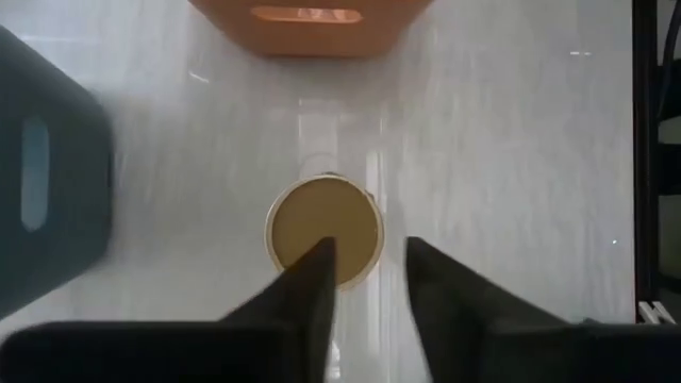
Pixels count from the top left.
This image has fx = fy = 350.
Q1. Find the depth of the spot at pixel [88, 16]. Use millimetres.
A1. 269 mm.

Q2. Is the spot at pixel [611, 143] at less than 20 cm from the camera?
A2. No.

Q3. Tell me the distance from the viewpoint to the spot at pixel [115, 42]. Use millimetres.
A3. 270 mm.

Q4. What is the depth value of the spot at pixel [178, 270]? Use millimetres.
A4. 272 mm.

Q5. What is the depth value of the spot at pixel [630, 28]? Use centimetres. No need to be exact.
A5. 30 cm.

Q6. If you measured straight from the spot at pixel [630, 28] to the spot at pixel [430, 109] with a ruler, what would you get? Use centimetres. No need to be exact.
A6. 19 cm.

